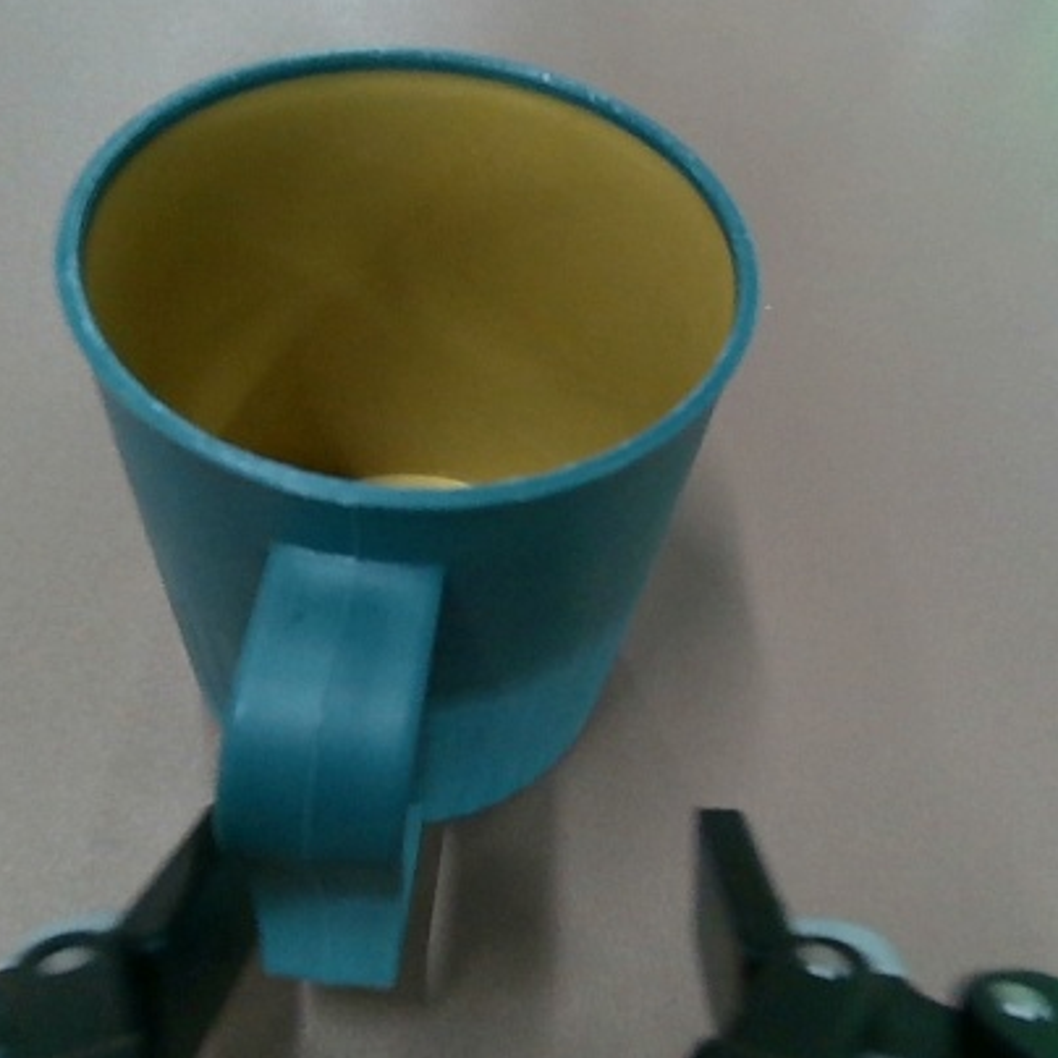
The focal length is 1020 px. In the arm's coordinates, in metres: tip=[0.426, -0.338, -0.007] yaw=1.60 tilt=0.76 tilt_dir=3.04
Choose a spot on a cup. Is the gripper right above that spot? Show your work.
Cup: at (409, 307)
Going straight down, the gripper lands at: (479, 845)
Offset right in the image ≈ -0.017 m
Offset up in the image ≈ 0.074 m
Image right, in the arm's axes = (cos(yaw), sin(yaw)) = (cos(1.60), sin(1.60)) = (-0.029, 1.000)
Image up, in the arm's axes = (-sin(yaw), cos(yaw)) = (-1.000, -0.029)
Move = offset right × image right + offset up × image up = -0.017 × (-0.029, 1.000) + 0.074 × (-1.000, -0.029) = (-0.074, -0.019) m
Goal = tip + move = (0.426, -0.338) + (-0.074, -0.019) = (0.352, -0.357) m
Length of the move = √((-0.074)² + (-0.019)²) = 0.076 m
Lined up (within 0.02 m)? 0.076 ≥ 0.02, so no
